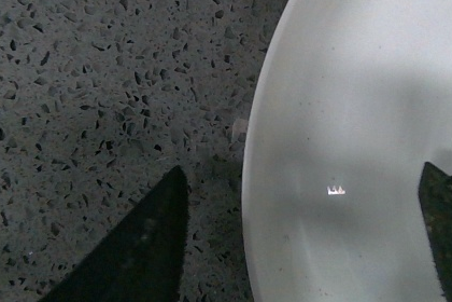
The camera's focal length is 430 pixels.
Find the depth of the plate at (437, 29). Give it in cm. Answer in a sentence.
=> The distance from the camera to the plate is 10.8 centimetres.
For alignment with the plate, what lateral step should the arm take? Give it in cm. Answer in a sentence.
=> With respect to the gripper tips, the lateral displacement of the plate is 3.5 centimetres right.
